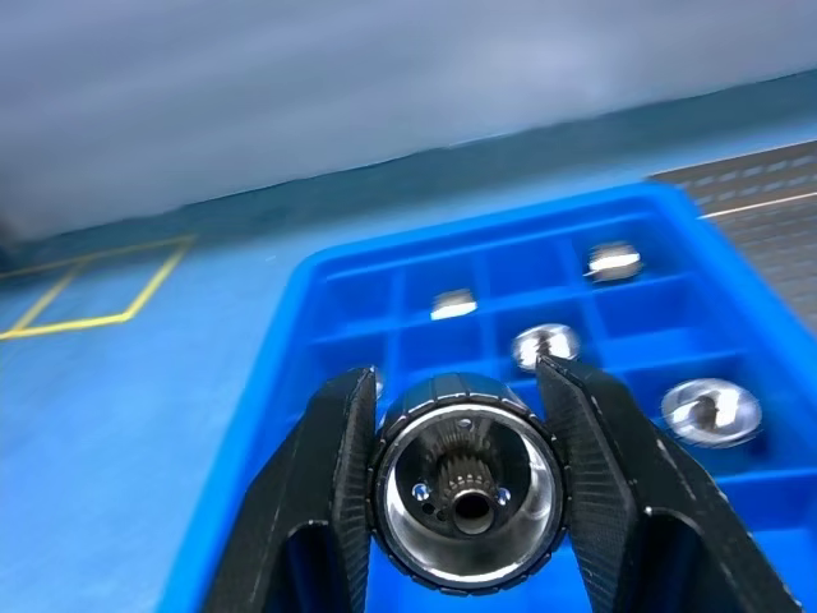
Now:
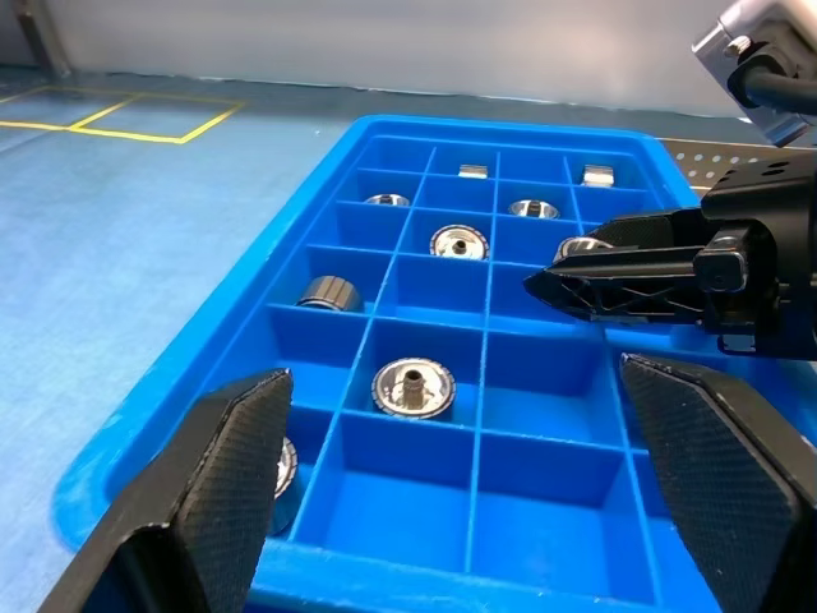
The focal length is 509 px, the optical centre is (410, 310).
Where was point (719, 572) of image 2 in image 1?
on the gripper
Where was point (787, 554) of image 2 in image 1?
on the gripper
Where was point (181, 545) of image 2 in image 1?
on the gripper
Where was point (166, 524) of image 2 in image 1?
on the gripper
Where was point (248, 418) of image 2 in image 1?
on the gripper
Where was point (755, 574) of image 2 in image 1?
on the gripper
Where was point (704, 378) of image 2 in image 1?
on the gripper
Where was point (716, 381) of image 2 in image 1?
on the gripper
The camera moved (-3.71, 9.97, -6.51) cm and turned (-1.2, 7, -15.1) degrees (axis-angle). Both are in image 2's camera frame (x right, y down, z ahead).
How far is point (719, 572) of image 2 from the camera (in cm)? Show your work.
In image 1: it moves with the camera, so can't triangulate
Depth by eye ≈ 7.4 cm
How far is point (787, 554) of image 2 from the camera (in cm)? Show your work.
In image 1: it moves with the camera, so can't triangulate
Depth by eye ≈ 6.0 cm
